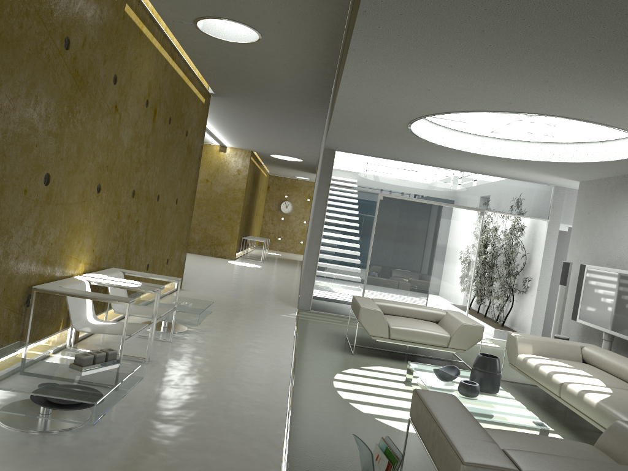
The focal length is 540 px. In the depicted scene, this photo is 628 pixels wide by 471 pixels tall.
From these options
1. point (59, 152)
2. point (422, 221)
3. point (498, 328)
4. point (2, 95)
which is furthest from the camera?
point (498, 328)

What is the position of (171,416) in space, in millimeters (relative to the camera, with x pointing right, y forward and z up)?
(-961, 3666, -1222)

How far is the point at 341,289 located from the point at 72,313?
544cm

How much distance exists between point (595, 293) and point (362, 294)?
3478 mm

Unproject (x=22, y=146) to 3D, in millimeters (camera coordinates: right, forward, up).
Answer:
(-1913, 3576, 587)

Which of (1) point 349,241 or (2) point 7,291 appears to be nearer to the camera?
(2) point 7,291

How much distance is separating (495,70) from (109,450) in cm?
347

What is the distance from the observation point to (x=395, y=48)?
3.71 metres

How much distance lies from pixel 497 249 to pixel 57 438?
9.25 meters

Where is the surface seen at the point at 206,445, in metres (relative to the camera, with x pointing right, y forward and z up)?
(-0.65, 3.31, -1.28)

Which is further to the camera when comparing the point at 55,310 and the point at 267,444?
the point at 55,310

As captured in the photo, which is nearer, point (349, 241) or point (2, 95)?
point (2, 95)

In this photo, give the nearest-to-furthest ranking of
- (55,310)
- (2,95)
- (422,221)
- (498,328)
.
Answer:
(2,95) → (55,310) → (422,221) → (498,328)

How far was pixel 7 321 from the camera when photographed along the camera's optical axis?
12.2 ft

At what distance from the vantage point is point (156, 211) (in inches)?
274

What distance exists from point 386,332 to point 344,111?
2.55 meters

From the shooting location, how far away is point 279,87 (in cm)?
783

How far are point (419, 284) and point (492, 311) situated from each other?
280cm

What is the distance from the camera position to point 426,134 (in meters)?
6.79

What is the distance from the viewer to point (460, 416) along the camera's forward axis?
2.79 m

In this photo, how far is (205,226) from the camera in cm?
1613

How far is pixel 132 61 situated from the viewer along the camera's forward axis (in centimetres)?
530

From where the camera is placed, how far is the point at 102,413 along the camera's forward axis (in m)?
3.04
